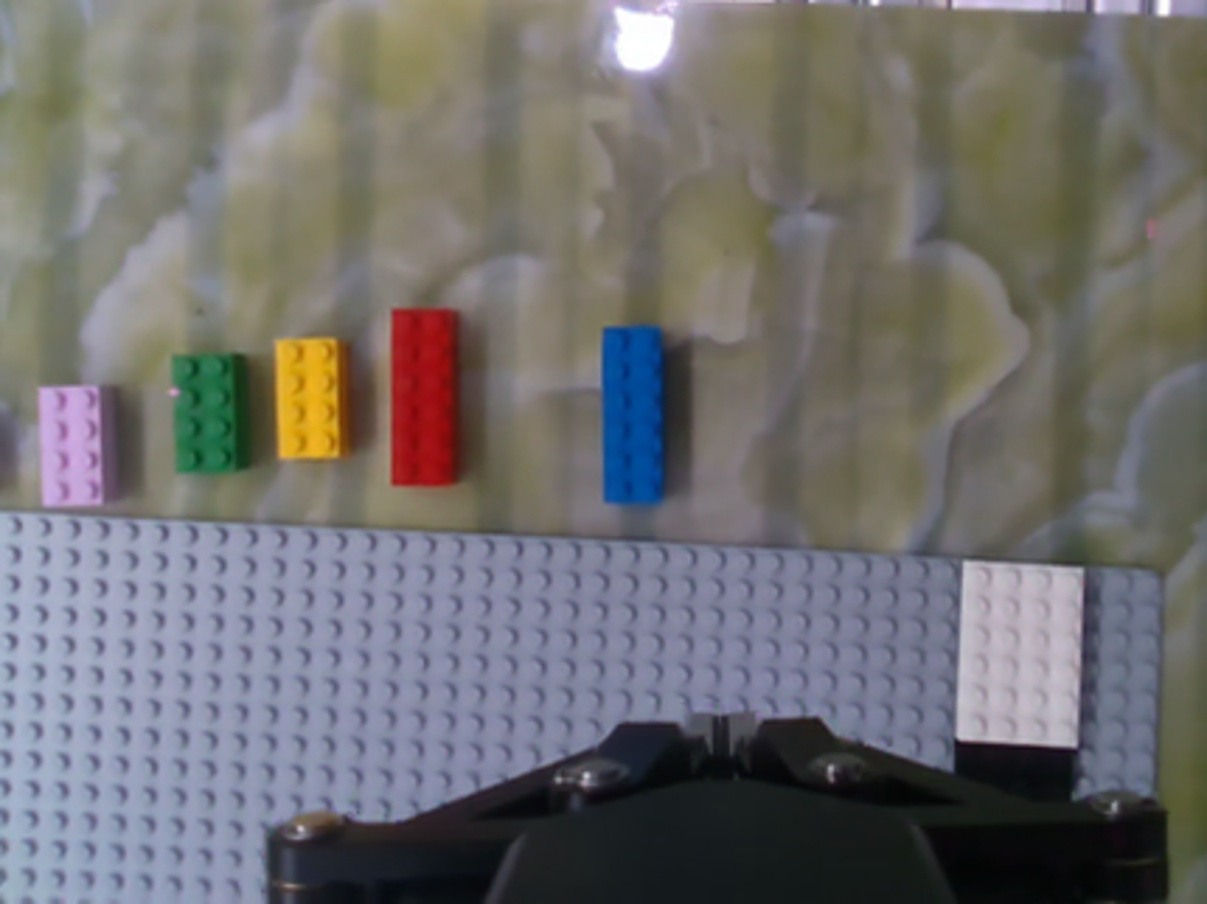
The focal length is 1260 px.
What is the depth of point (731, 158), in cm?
35.0
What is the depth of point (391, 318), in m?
0.347
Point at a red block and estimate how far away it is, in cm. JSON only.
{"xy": [425, 329], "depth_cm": 33.8}
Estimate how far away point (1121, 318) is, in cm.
35.1
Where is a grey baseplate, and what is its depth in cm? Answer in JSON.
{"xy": [130, 689], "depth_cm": 34.5}
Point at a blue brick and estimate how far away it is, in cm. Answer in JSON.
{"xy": [635, 341], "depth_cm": 33.8}
